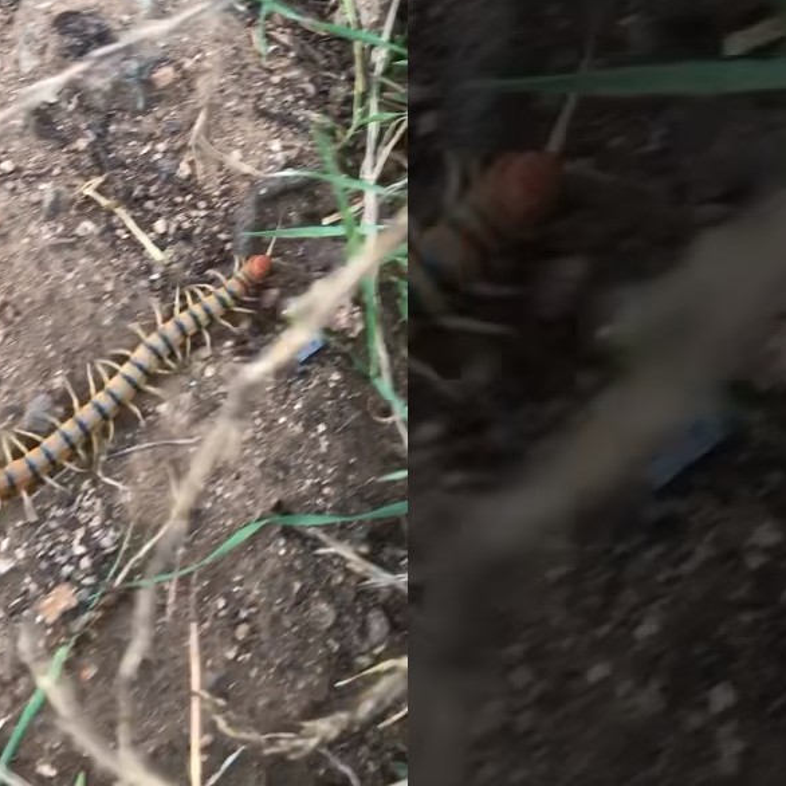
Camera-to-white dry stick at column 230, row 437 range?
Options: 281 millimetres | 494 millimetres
494 millimetres

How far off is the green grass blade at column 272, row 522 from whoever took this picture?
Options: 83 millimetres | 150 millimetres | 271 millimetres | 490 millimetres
490 millimetres

